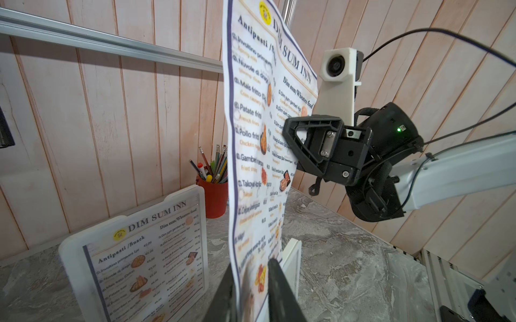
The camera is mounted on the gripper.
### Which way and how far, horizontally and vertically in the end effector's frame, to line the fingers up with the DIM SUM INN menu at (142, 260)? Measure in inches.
5.7 inches to the left; 4.8 inches down

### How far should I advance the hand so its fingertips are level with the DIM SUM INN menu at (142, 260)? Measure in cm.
9.4 centimeters

